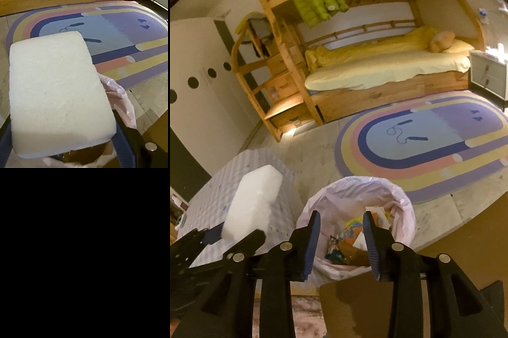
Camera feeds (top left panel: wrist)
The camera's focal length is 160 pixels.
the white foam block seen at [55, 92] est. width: 68mm
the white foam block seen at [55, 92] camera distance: 112mm
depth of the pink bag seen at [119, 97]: 382mm
